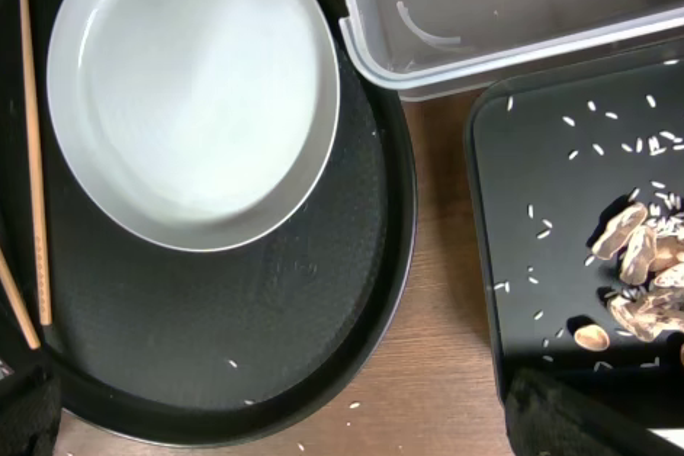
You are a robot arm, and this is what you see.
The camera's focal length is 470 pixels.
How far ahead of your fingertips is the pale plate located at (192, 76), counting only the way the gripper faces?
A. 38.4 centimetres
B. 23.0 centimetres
B
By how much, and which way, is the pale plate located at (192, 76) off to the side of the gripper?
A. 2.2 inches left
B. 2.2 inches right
A
